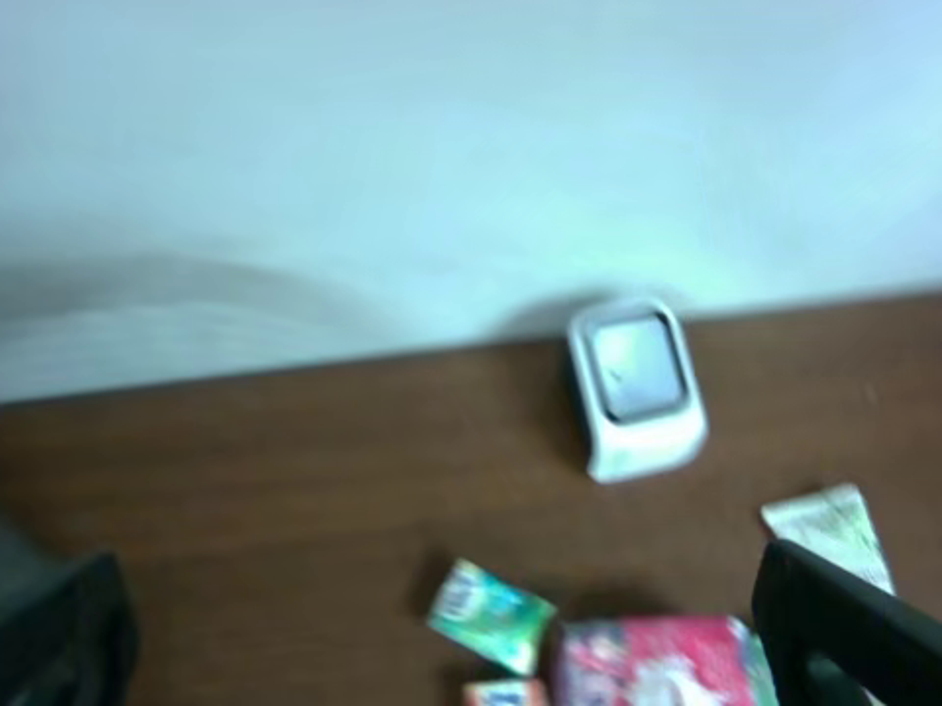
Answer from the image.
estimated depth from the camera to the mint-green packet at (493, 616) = 18 inches
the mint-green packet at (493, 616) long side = 3 inches
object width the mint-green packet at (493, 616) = 2 inches
